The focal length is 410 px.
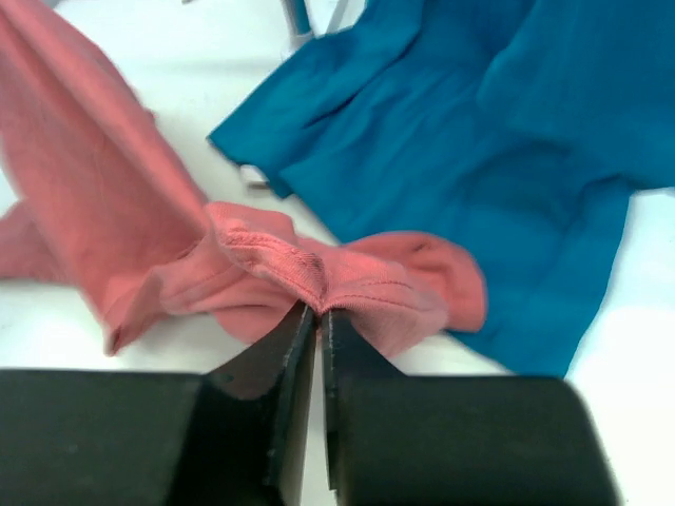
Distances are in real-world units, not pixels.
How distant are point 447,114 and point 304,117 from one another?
0.451 ft

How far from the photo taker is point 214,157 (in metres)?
0.435

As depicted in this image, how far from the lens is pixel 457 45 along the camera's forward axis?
16.63 inches

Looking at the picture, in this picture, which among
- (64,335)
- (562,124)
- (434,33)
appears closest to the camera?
(562,124)

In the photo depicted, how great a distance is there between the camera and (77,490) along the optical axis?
2.9 cm

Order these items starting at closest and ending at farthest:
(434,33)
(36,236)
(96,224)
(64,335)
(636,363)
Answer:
(636,363)
(96,224)
(64,335)
(36,236)
(434,33)

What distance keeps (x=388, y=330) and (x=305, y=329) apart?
59 mm

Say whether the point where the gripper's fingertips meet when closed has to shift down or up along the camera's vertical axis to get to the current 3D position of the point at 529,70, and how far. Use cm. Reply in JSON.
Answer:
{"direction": "up", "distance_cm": 9.8}

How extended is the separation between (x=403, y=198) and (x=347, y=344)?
26.3cm

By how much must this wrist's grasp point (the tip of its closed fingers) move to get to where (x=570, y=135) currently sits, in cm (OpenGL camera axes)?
(11.7, 7.5, -4.5)

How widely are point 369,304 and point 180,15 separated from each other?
2.105ft

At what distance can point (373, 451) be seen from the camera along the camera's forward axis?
0.031m

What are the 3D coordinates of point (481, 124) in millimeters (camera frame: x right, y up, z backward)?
(129, 121, -370)

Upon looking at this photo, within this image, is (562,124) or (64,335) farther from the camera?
(64,335)

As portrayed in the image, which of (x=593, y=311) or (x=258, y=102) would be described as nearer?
(x=593, y=311)

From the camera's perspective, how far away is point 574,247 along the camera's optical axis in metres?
0.296

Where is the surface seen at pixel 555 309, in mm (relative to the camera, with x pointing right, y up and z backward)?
(148, -34, -280)

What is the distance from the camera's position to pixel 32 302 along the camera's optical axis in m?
0.389

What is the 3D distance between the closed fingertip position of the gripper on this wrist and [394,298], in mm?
28

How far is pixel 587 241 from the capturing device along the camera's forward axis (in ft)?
0.968

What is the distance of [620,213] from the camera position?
0.299 metres

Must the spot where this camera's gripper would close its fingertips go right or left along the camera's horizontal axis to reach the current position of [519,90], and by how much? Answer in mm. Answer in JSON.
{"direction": "right", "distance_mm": 88}

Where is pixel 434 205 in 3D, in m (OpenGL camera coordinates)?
(0.078, 0.044, -0.338)

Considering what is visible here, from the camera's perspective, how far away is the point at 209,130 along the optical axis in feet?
1.508

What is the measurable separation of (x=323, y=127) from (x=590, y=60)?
270 millimetres

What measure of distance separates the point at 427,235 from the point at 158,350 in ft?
0.766

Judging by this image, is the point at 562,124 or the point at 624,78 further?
the point at 562,124
